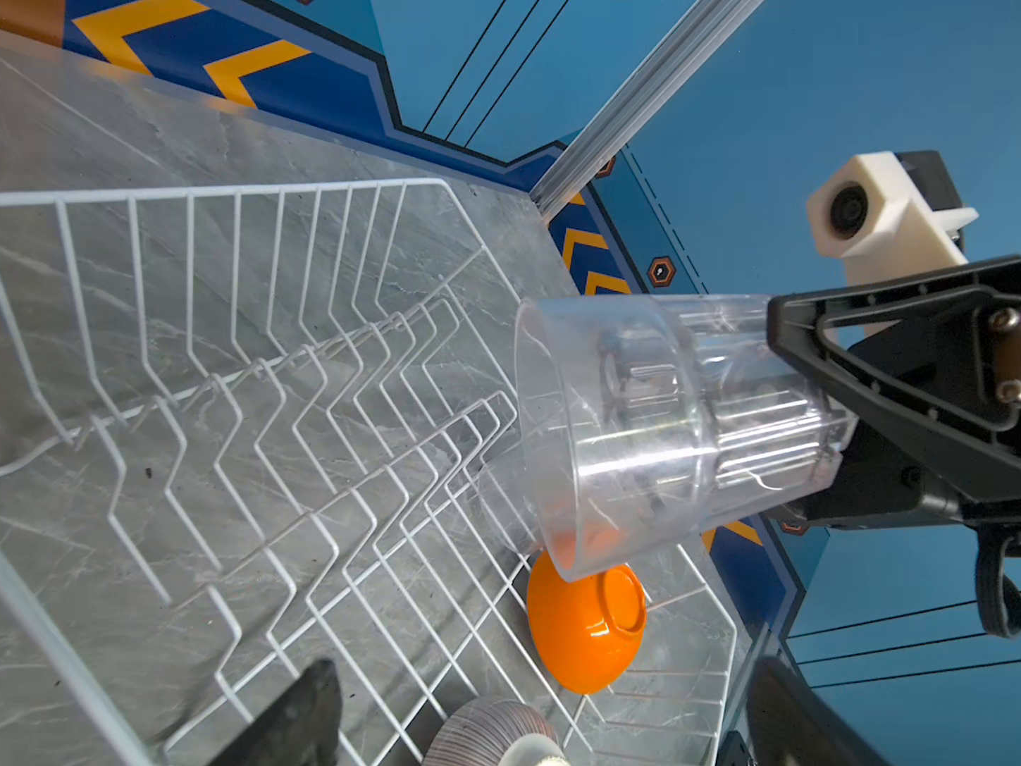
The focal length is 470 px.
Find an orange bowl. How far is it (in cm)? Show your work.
Position in the image: (586, 618)
Opposite edges: (528, 618), (641, 636)
Span in the image = sqrt((641 - 528)^2 + (636 - 618)^2) = 114 px
True span: about 9.2 cm
Depth = focal length * true span / span in the image = 470 * 9.2 / 114 = 37.9 cm
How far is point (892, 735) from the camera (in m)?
0.65
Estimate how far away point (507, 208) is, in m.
0.69
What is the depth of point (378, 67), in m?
0.49
